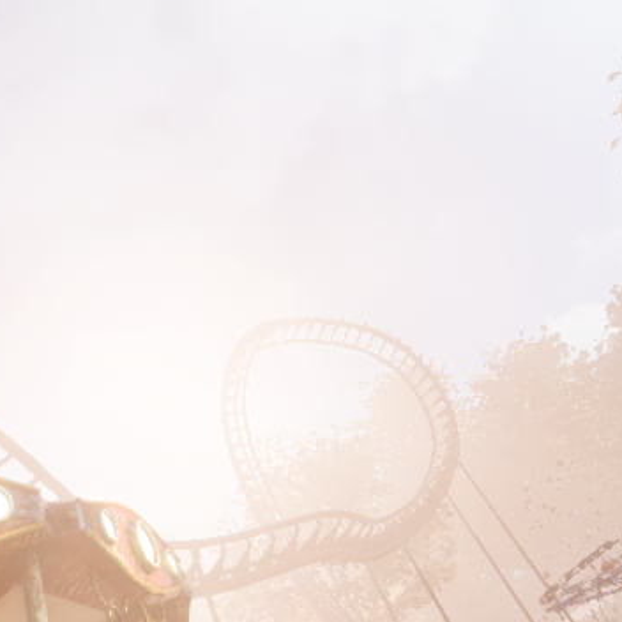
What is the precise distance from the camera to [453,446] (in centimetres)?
3235

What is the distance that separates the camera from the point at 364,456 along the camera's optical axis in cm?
3782

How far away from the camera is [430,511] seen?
28105 millimetres

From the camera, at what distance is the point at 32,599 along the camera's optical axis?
3315 millimetres

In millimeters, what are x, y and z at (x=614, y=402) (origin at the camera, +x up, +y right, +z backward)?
(-12366, 41978, -78272)

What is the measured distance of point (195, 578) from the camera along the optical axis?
60.2 ft

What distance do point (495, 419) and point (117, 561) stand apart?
81198 mm

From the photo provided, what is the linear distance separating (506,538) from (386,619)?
38.2 meters

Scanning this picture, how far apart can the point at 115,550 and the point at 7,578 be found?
65cm

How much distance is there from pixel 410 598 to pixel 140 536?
3755 centimetres

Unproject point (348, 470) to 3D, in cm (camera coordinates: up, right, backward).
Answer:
(-1081, 268, -3918)

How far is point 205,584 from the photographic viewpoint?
1622 cm

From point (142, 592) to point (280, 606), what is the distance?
32.9 meters

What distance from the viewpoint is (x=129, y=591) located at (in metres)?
4.05

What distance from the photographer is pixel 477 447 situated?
7876 cm

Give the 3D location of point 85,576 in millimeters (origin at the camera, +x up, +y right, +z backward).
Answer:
(-1916, -1624, -4227)

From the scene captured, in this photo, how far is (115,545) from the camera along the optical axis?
13.0ft
